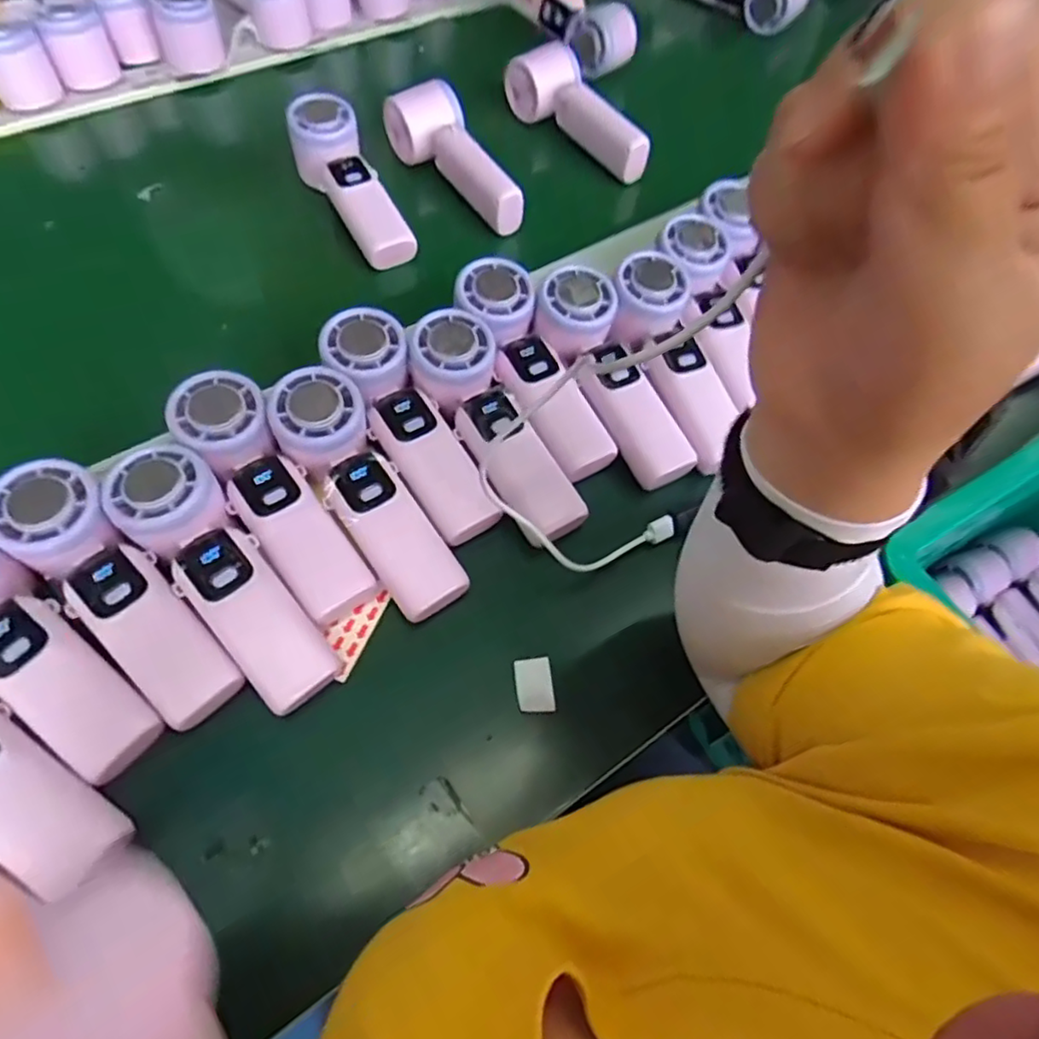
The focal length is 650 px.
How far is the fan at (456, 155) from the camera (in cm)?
56.8
